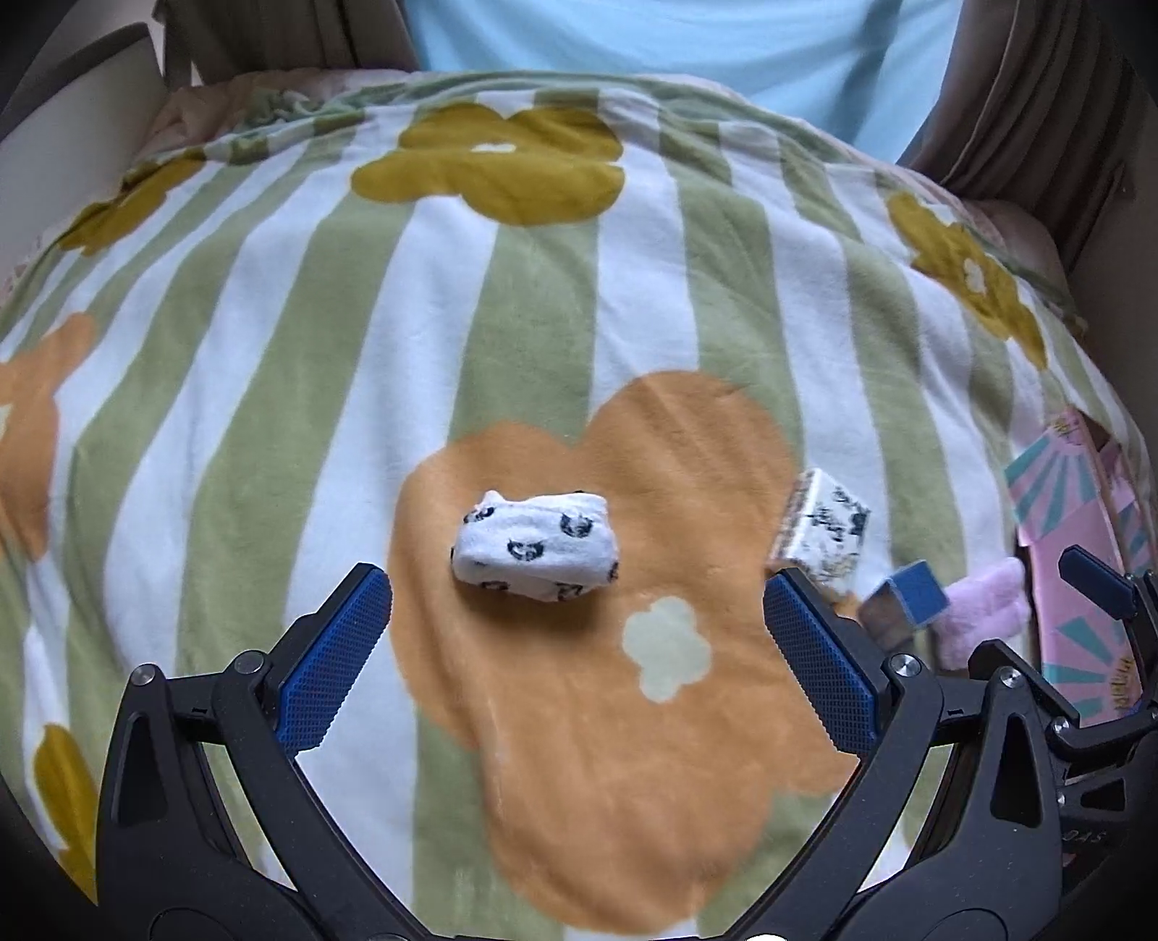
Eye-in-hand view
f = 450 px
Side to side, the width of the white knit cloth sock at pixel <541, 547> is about 4.4 cm.
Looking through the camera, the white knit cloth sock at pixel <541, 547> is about 17.3 cm away.
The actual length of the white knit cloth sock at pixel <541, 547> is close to 6.8 cm.
